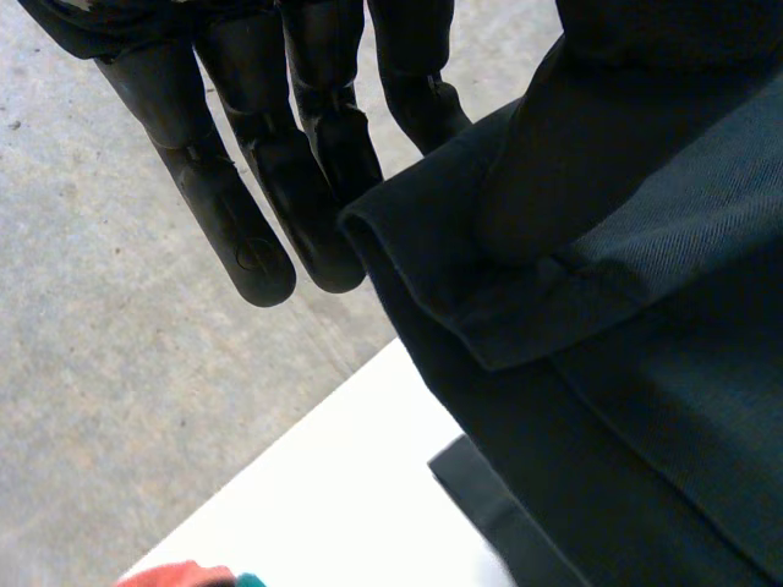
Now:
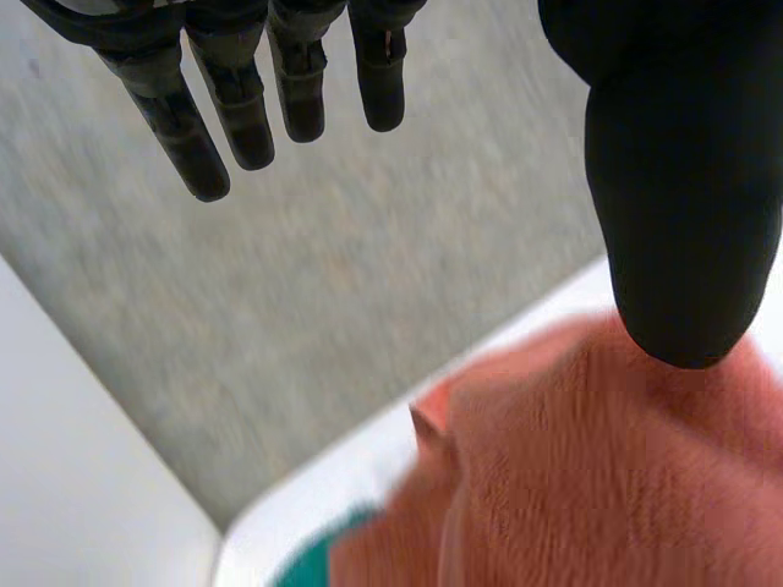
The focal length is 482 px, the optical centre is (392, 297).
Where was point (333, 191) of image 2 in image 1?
[64, 376]
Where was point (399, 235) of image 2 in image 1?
[136, 404]
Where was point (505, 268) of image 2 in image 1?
[244, 416]
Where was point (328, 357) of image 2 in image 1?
[72, 527]
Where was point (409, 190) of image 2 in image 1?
[142, 364]
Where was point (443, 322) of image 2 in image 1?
[188, 473]
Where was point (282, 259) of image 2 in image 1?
[13, 446]
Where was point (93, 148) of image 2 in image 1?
out of view
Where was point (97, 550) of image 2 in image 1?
out of view
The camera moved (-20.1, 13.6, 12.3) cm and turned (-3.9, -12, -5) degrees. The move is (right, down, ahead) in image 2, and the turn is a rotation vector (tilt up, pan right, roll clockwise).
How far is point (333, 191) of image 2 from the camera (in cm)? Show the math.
Same point in image 1: (64, 376)
Lens distortion: small
Without the rotation = (64, 376) rotated by (3.9, 12, 5) degrees = (193, 314)
Parallax in x = 193 - 333 = -140 px
Pixels from centre = 193 - 392 = -199 px
Depth = (focal length * move right - pixels from centre * move ahead) / parallax = (482 * (-20.1) - (-199) * 12.3) / (-140) = (-9688.2 - (-2447.7)) / (-140) = -7240.5 / (-140) = 51.7 cm
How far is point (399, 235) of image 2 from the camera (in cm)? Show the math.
Same point in image 1: (136, 404)
Lens distortion: small
Without the rotation = (136, 404) rotated by (3.9, 12, 5) degrees = (250, 346)
Parallax in x = 250 - 399 = -149 px
Pixels from centre = 250 - 392 = -142 px
Depth = (focal length * move right - pixels from centre * move ahead) / parallax = (482 * (-20.1) - (-142) * 12.3) / (-149) = (-9688.2 - (-1746.6)) / (-149) = -7941.6 / (-149) = 53.3 cm
